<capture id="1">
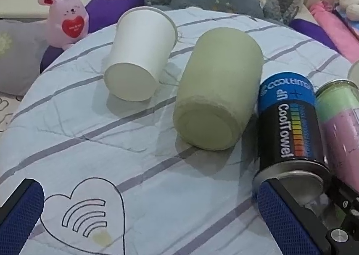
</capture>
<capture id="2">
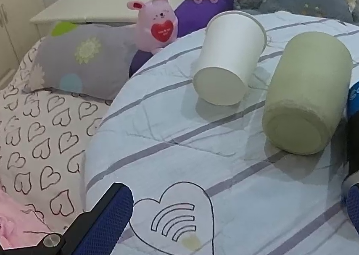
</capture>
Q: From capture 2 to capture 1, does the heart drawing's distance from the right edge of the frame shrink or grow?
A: grow
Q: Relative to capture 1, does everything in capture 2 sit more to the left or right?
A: right
